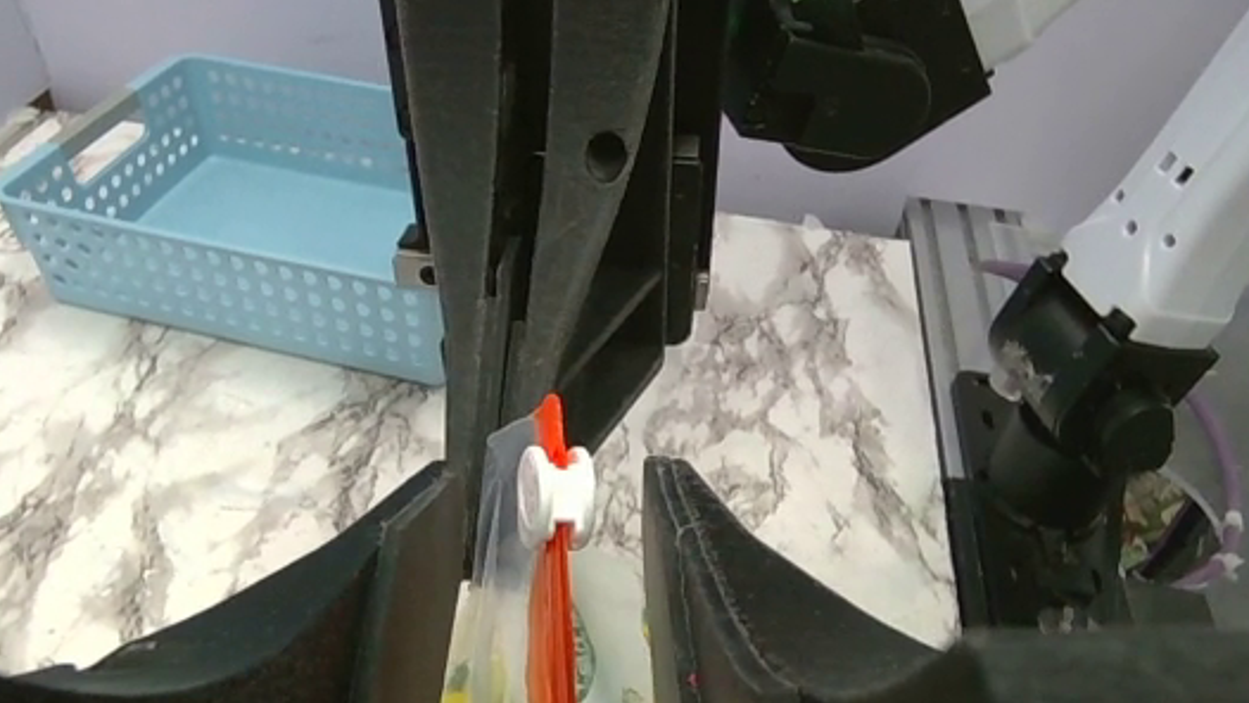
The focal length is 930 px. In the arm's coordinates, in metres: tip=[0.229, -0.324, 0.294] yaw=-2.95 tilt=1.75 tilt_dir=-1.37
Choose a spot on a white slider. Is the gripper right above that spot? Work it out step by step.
White slider: pixel (556, 495)
Going straight down, the gripper lands at: (550, 479)
Offset right in the picture ≈ 0.001 m
Offset up in the picture ≈ -0.004 m
Picture right, in the arm's axes = (cos(yaw), sin(yaw)) = (cos(-2.95), sin(-2.95)) = (-0.982, -0.190)
Picture up, in the arm's axes = (-sin(yaw), cos(yaw)) = (0.190, -0.982)
Move = offset right × picture right + offset up × picture up = 0.001 × (-0.982, -0.190) + (-0.004) × (0.190, -0.982) = (-0.002, 0.004) m
New position = tip + move = (0.229, -0.324) + (-0.002, 0.004) = (0.227, -0.320) m
Distance to move = √((-0.002)² + 0.004²) = 0.004 m
Lined up (within 0.02 m)? 0.004 < 0.02, so yes
